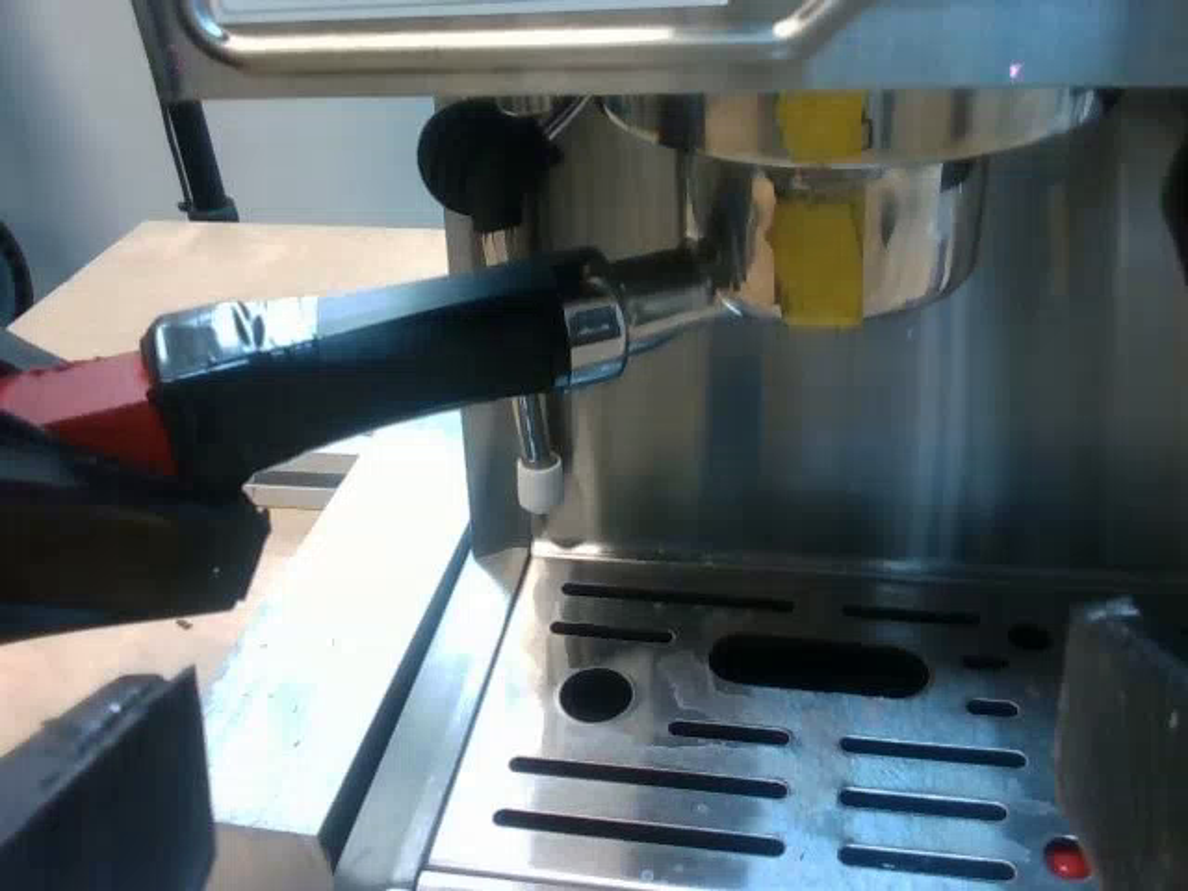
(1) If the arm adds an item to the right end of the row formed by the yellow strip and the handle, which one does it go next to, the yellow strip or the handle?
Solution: The yellow strip
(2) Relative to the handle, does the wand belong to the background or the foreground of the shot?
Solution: The background
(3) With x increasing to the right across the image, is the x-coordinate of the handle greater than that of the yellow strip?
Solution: No
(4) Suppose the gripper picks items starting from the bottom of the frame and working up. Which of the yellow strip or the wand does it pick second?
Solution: The yellow strip
